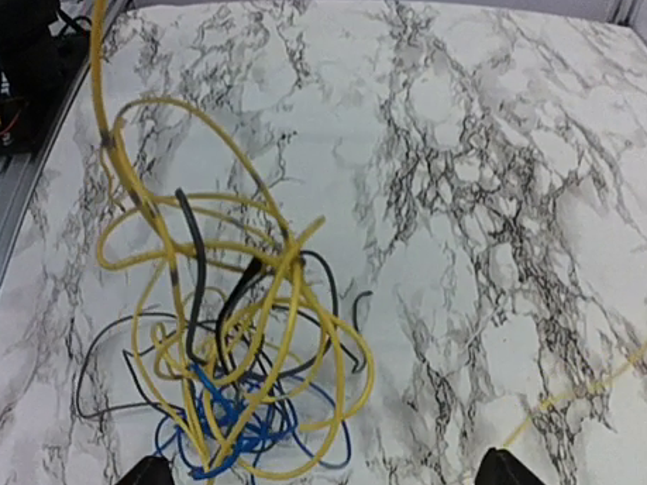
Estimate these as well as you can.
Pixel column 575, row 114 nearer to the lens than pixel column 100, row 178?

Nope.

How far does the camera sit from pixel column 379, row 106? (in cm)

42.4 centimetres.

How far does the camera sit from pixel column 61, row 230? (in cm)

34.1 centimetres.

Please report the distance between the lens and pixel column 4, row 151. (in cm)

38.5 centimetres.

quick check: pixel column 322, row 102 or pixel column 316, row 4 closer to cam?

Pixel column 322, row 102.

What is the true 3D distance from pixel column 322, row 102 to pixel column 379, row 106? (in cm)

5.2 centimetres.

